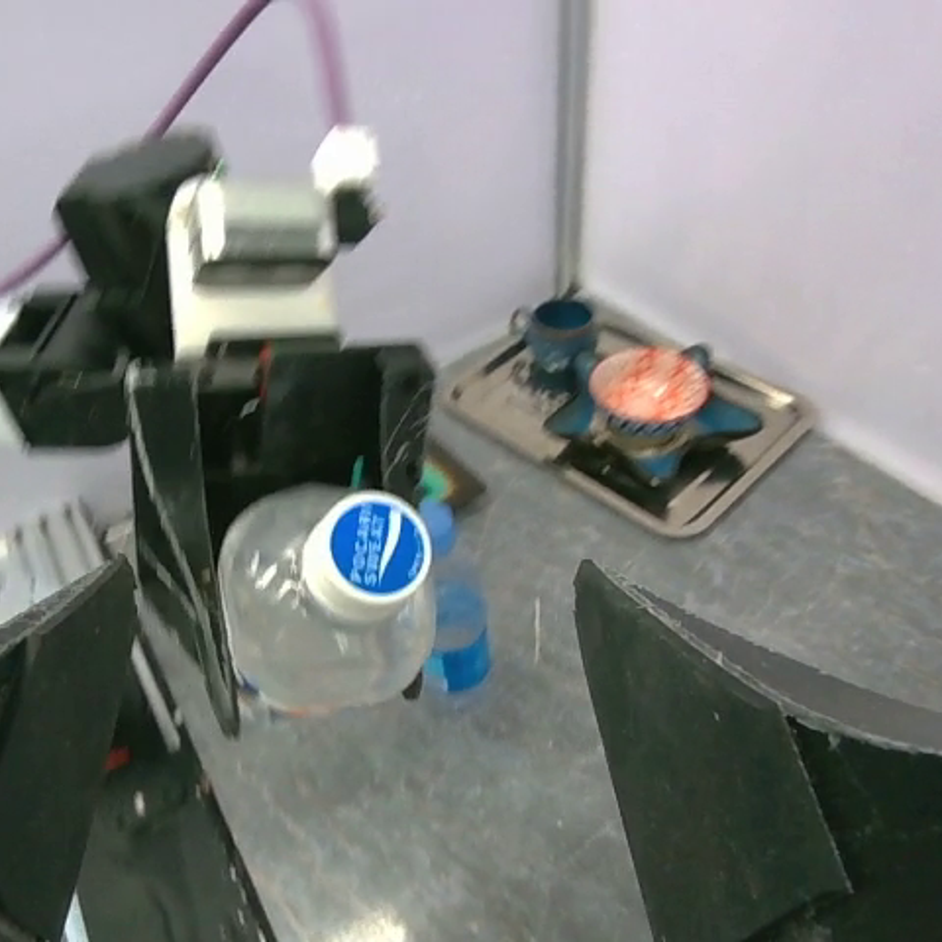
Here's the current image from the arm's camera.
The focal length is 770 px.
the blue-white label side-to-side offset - right: 5 mm
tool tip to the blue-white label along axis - 31 mm
